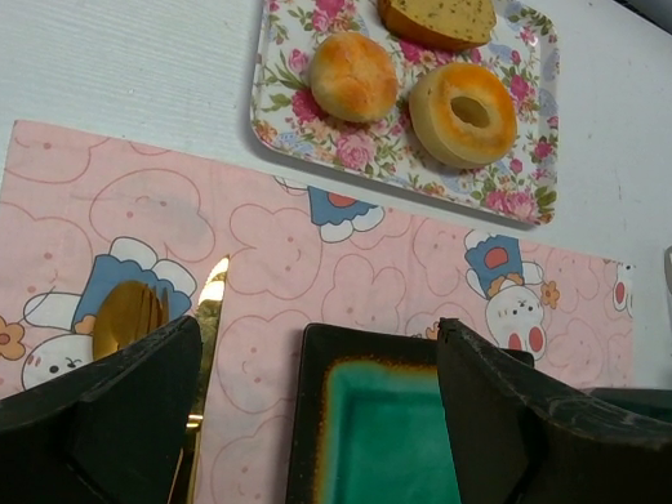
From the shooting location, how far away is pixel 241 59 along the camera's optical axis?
365 millimetres

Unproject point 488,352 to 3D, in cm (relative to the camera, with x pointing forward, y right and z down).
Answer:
(11.2, 3.4, 2.2)

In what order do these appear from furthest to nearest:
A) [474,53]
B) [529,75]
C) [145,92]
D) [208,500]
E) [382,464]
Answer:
1. [529,75]
2. [474,53]
3. [382,464]
4. [145,92]
5. [208,500]

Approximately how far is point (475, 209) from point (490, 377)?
0.367 metres

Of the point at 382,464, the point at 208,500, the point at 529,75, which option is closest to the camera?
the point at 208,500

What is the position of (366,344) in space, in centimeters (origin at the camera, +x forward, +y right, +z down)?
(35.3, 2.2, 6.5)

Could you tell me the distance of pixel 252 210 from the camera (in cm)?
35.1

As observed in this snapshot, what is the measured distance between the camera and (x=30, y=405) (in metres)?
0.080

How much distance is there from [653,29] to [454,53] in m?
0.341

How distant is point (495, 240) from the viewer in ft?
1.473

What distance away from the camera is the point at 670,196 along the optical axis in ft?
1.935

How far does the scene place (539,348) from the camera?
454 mm

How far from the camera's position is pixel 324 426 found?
33.6 cm

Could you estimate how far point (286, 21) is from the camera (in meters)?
0.384

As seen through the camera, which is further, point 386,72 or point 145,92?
point 386,72

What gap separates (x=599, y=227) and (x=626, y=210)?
5.3cm

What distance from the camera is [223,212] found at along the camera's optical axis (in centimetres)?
34.2

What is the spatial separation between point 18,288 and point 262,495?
19.6 cm

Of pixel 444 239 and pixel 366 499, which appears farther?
pixel 444 239

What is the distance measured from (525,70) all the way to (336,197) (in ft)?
0.843

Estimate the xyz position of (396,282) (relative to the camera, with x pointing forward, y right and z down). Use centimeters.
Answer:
(39.7, 4.7, 2.4)

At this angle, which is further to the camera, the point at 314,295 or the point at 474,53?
the point at 474,53

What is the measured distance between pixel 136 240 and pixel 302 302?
11.8 cm
